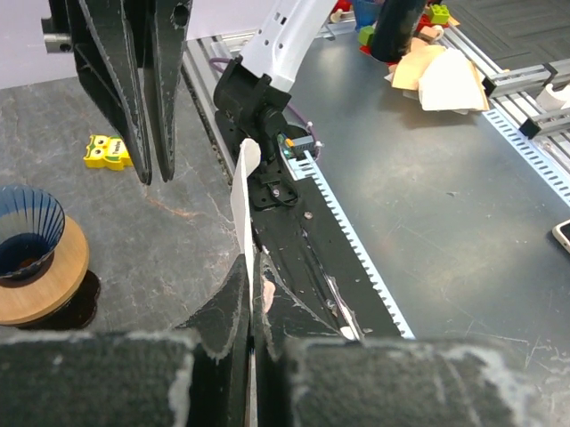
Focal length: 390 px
Depth check: which is nearer the camera, pixel (x=319, y=229) or pixel (x=436, y=51)? Answer: Pixel (x=319, y=229) is nearer.
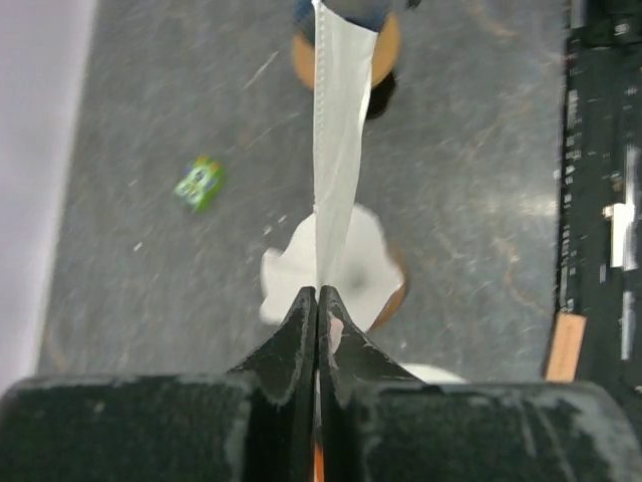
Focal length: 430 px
Depth check: which is nearer the camera, pixel (x=49, y=123) or pixel (x=495, y=368)? Answer: Pixel (x=495, y=368) is nearer.
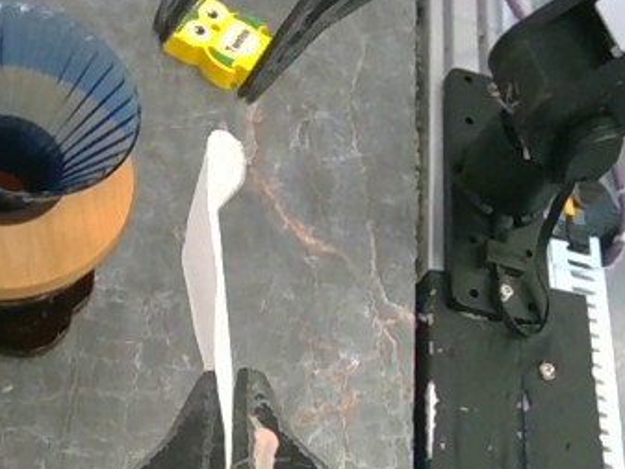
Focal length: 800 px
Depth check: which is nearer the camera, pixel (x=269, y=167) or pixel (x=36, y=138)? Answer: Pixel (x=36, y=138) is nearer.
